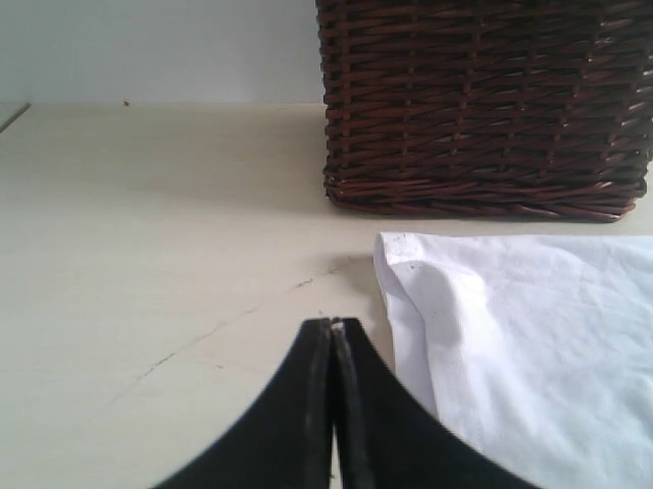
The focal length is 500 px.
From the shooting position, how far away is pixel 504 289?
1.223 ft

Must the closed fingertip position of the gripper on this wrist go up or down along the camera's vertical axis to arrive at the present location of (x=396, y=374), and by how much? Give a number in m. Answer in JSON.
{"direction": "down", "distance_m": 0.063}

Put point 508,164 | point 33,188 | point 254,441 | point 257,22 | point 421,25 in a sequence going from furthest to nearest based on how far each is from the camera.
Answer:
1. point 257,22
2. point 33,188
3. point 508,164
4. point 421,25
5. point 254,441

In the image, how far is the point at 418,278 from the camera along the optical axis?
1.262 ft

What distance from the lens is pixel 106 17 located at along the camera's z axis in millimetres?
597

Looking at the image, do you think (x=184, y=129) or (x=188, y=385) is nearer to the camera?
(x=188, y=385)

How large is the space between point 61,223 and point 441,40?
35.2cm

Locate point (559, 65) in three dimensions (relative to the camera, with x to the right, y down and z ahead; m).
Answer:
(0.171, -0.114, 0.370)

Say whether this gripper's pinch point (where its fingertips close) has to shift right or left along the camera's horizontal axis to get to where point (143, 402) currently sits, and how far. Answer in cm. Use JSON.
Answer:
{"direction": "left", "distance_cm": 10.9}

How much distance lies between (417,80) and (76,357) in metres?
0.31

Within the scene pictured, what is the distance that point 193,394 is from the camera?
30.4 cm

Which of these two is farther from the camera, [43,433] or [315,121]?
[315,121]

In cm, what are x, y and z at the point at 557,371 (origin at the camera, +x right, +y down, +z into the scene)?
(14.5, 9.3, 31.6)

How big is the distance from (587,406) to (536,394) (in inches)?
1.08

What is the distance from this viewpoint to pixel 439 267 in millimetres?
383

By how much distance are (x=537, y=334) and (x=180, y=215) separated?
0.31 m

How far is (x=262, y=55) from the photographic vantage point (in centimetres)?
62.5

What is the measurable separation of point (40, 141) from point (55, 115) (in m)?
0.07

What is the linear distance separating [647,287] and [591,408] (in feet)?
0.39

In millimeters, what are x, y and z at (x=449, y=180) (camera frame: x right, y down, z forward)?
(107, -35, 432)

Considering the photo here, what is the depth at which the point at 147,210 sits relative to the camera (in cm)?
46.2

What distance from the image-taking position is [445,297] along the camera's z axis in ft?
1.21

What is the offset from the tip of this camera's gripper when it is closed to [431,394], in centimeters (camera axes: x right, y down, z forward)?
(6.2, 7.2, 18.4)

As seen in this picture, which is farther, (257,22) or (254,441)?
(257,22)

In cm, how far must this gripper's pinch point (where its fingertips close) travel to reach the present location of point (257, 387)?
20.5

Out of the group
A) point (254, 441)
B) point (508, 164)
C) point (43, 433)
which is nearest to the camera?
point (254, 441)

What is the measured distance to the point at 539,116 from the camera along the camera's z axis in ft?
1.30
